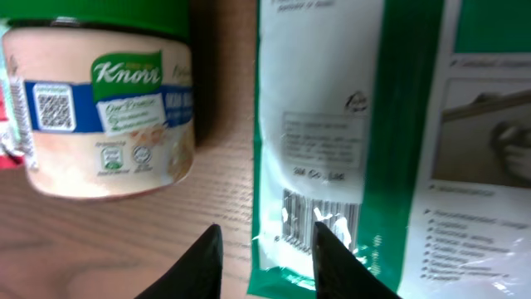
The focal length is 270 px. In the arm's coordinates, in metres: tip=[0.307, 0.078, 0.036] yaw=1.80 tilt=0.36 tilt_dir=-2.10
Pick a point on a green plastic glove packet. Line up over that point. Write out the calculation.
Green plastic glove packet: pixel (393, 129)
Spot straight below the gripper: (283, 207)
Offset right in the image: about 0.044 m
Offset up in the image: about 0.040 m
Image right, in the arm's axes = (cos(yaw), sin(yaw)) = (cos(1.80), sin(1.80)) = (-0.227, 0.974)
Image up, in the arm's axes = (-sin(yaw), cos(yaw)) = (-0.974, -0.227)
Move = offset right * image right + offset up * image up = 0.044 * (-0.227, 0.974) + 0.040 * (-0.974, -0.227) = (-0.049, 0.034) m
New position = tip + move = (0.307, 0.078) + (-0.049, 0.034) = (0.258, 0.112) m
Distance to move = sqrt((-0.049)^2 + 0.034^2) = 0.060 m
Lined up before moving (within 0.02 m)? 0.060 >= 0.02, so no
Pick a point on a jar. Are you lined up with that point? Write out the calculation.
Jar: pixel (98, 56)
Spot straight below the gripper: (283, 207)
Offset right in the image: about -0.053 m
Offset up in the image: about 0.065 m
Image right, in the arm's axes = (cos(yaw), sin(yaw)) = (cos(1.80), sin(1.80)) = (-0.227, 0.974)
Image up, in the arm's axes = (-sin(yaw), cos(yaw)) = (-0.974, -0.227)
Move = offset right * image right + offset up * image up = -0.053 * (-0.227, 0.974) + 0.065 * (-0.974, -0.227) = (-0.051, -0.066) m
New position = tip + move = (0.307, 0.078) + (-0.051, -0.066) = (0.256, 0.012) m
Distance to move = sqrt((-0.051)^2 + (-0.066)^2) = 0.083 m
Lined up (within 0.02 m)? 0.083 >= 0.02, so no
